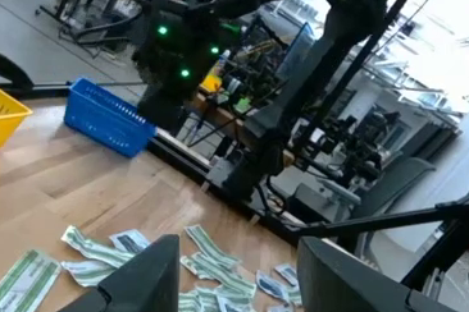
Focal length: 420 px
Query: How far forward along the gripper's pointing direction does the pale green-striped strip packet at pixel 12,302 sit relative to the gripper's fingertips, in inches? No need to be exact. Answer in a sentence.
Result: Looking down the gripper's axis, the fingertips are behind the pale green-striped strip packet at pixel 12,302 by 6 inches.
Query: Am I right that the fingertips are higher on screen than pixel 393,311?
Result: Yes.
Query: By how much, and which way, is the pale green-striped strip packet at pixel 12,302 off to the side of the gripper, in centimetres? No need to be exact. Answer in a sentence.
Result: I need to move sideways to line up with the pale green-striped strip packet at pixel 12,302, and the move is 15 centimetres to the left.
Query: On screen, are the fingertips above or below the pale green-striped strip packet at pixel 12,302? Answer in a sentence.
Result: In the photo, the fingertips are above the pale green-striped strip packet at pixel 12,302.
